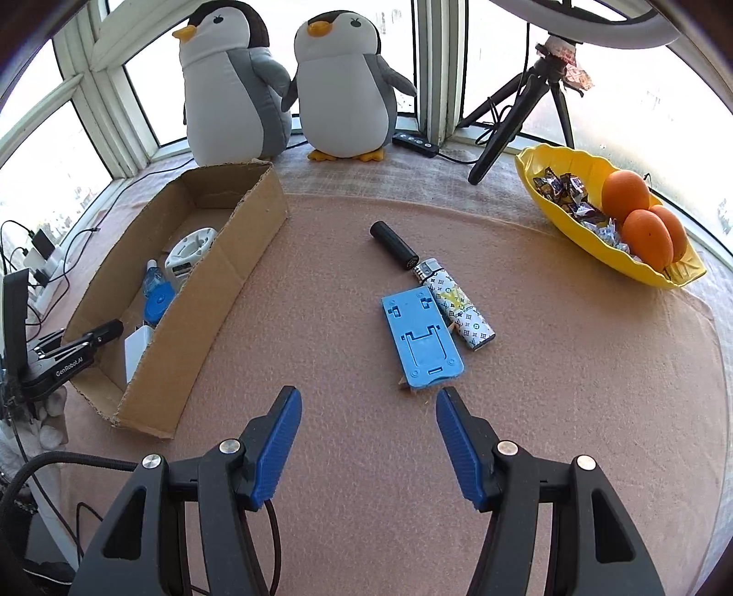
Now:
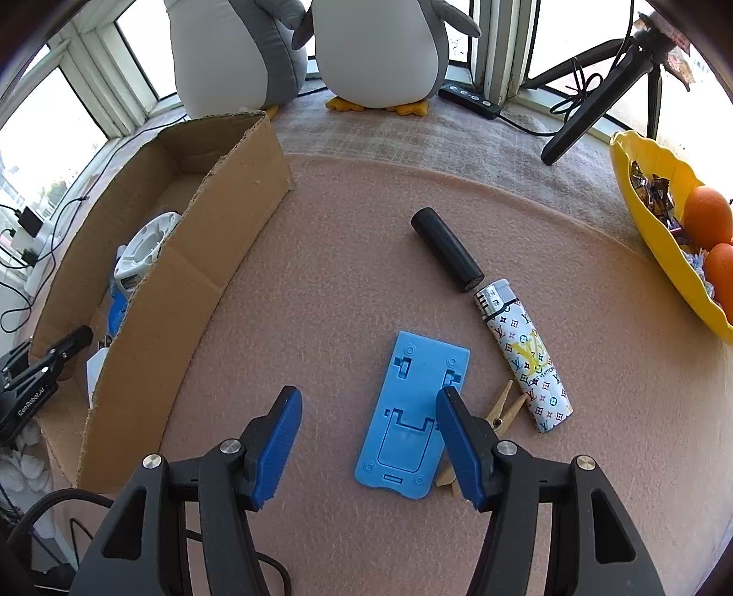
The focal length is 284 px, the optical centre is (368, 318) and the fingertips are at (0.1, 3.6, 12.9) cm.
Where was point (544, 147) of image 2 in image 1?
[471, 171]
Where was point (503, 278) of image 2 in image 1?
[432, 258]
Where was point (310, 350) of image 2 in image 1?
[308, 313]
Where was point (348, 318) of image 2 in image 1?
[332, 291]
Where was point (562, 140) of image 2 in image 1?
[483, 162]
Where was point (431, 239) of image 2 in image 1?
[383, 239]
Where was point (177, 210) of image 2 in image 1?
[212, 226]
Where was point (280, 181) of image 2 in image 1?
[281, 211]
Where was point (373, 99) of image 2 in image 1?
[343, 149]
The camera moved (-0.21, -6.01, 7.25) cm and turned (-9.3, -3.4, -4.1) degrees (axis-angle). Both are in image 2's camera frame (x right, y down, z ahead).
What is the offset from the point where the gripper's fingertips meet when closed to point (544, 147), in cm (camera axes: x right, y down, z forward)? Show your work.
Match in image 1: (471, 171)
Lens distortion: too large to triangulate
Estimated depth ≈ 17.8 cm
Right of the camera ≈ 15.4 cm
Down from the camera ≈ -14.9 cm
From the fingertips = (right, down, depth) − fingertips = (15.4, -14.9, 17.8) − (0.1, 3.6, 12.9) = (15.3, -18.5, 4.9) cm
Between the fingers? no
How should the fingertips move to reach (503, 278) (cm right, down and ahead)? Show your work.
Match in image 1: (432, 258)
Lens distortion: small
Corrected for the turn = (432, 258) rotated by (9.3, 3.4, 4.1) degrees = (460, 212)
Parallax in y = 212 − 278 = -66 px
Pixels from centre = 212 − 318 = -106 px
Depth = (focal length × move down − pixels from centre × move ahead) / parallax = (284 × (-6.01) − (-106) × 7.25) / (-66) = (-1706.84 − (-768.5)) / (-66) = -938.34 / (-66) = 14.2 cm
Right of the camera ≈ 7.4 cm
Down from the camera ≈ -2.2 cm
From the fingertips = (right, down, depth) − fingertips = (7.4, -2.2, 14.2) − (0.1, 3.6, 12.9) = (7.3, -5.8, 1.3) cm
Between the fingers? no
